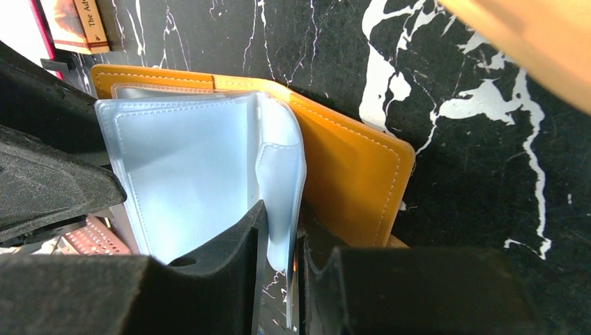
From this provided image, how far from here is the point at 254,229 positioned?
0.353 feet

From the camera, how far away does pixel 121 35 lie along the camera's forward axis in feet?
0.825

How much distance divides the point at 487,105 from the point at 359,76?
0.041 meters

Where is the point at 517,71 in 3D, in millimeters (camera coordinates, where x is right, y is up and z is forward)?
(55, 25, 74)

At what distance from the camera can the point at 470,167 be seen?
0.090 metres

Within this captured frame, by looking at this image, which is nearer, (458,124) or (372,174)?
(458,124)

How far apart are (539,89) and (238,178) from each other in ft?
0.395

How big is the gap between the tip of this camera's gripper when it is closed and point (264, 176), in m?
0.026

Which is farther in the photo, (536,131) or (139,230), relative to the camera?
(139,230)

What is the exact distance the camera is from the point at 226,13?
0.145m

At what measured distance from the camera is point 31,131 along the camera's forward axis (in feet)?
0.425

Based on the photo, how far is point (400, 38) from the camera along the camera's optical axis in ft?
0.299

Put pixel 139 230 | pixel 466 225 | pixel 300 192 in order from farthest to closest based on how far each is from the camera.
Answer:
1. pixel 139 230
2. pixel 300 192
3. pixel 466 225

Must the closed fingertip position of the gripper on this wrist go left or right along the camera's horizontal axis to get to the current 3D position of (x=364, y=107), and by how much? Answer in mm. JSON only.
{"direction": "right", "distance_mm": 33}

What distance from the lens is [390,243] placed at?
0.120 m

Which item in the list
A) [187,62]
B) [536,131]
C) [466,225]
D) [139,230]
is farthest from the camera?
[187,62]

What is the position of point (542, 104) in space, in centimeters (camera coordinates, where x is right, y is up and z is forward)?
(6.0, 1.6, 7.3)

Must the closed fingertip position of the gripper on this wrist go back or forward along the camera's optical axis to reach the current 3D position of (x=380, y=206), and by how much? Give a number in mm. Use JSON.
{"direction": "back", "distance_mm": 37}

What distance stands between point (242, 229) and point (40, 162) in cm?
6.9

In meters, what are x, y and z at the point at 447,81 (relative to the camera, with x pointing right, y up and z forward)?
(0.044, 0.026, 0.086)

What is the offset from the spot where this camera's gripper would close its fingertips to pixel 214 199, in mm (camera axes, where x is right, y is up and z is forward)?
(-33, 3, 3)

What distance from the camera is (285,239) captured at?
0.431ft

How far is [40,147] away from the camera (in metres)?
0.097

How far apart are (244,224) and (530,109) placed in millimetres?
90

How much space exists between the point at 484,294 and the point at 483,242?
77 mm
